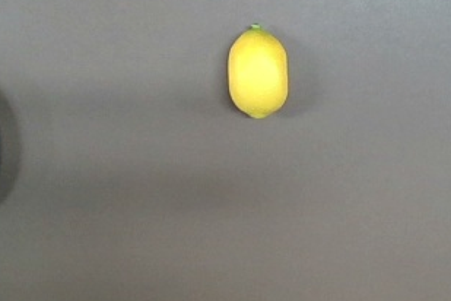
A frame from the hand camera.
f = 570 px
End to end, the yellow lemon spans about 91 millimetres.
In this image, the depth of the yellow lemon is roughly 543 millimetres.
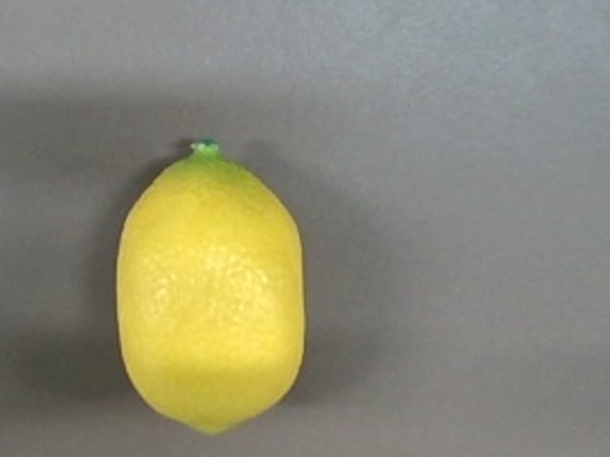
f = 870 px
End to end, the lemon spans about 95 millimetres.
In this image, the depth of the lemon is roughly 255 millimetres.
